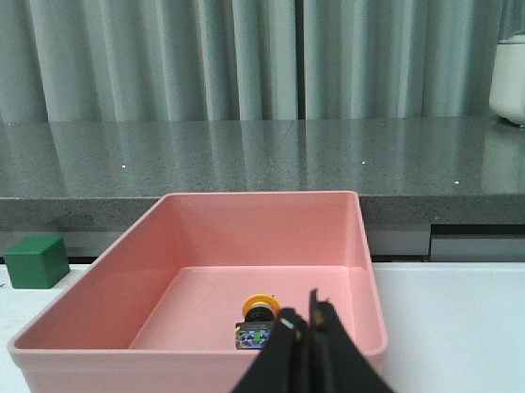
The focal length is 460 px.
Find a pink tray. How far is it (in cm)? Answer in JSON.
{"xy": [130, 357], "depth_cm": 28.4}
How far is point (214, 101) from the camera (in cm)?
117.4
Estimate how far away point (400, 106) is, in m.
1.155
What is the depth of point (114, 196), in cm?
60.0
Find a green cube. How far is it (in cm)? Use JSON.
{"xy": [36, 260], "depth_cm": 55.5}
